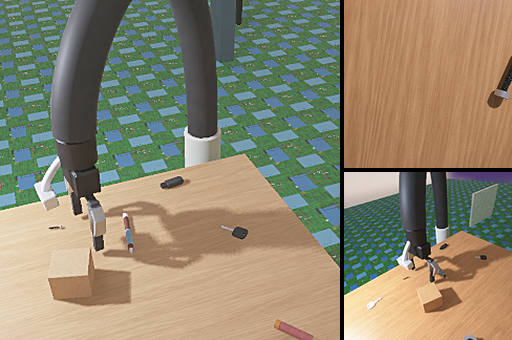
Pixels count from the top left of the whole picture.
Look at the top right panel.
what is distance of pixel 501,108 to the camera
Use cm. Looks like 11.7 centimeters.
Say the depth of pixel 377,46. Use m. Somewhere near 0.108 meters.
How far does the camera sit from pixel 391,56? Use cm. Looks like 10.9 centimeters.
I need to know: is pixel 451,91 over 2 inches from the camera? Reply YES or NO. YES
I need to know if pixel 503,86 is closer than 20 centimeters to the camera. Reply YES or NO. YES
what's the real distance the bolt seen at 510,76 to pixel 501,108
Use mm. They're about 19 millimeters apart.
